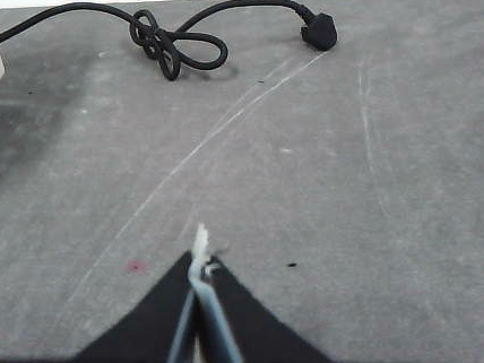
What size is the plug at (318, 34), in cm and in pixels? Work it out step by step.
Actual span ≈ 3.5 cm
Opposite edges: (318, 15), (318, 50)
Span in the image = 50 − 15 = 35 px
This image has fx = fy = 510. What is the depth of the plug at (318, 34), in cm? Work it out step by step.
Depth = focal length × actual span ÷ span in the image = 510 × 3.5 ÷ 35 = 51.0 cm
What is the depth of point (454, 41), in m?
0.53
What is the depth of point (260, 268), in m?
0.28
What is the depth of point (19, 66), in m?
0.55
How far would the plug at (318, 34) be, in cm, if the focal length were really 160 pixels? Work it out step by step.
Depth = focal length × actual span ÷ span in the image = 160 × 3.5 ÷ 35 = 16.0 cm
